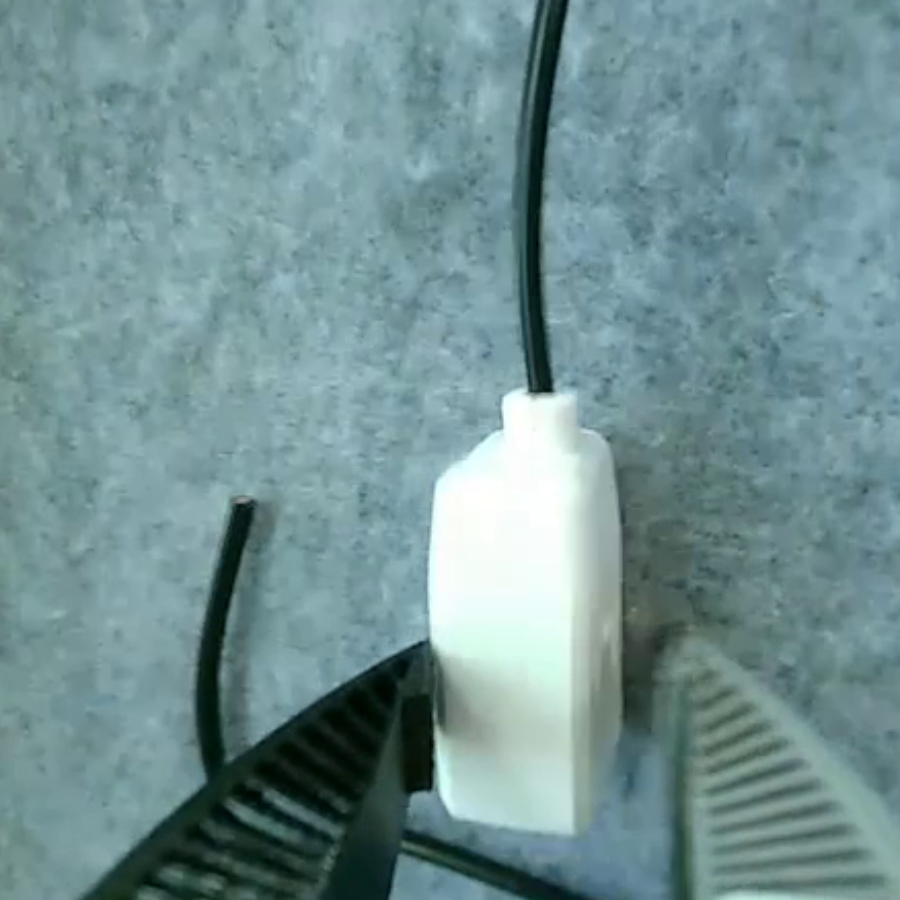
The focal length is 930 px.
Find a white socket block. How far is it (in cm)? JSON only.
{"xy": [529, 617], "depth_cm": 11.5}
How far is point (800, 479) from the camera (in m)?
0.132
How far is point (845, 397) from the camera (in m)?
0.127
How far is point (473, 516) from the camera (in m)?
0.116
